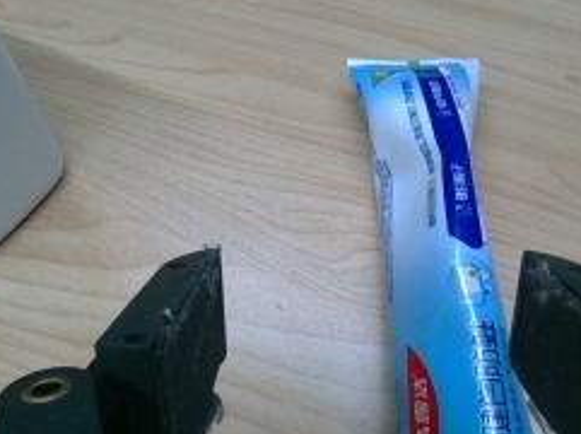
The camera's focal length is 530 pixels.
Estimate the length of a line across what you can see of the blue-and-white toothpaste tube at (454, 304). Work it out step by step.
Actual size ≈ 3.4 cm
Edges: (390, 313), (500, 299)
Size in pixels = √((500 - 390)² + (313 - 299)²) = 111 px
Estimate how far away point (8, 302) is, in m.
0.19
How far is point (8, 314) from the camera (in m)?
0.19
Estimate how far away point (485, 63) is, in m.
0.26
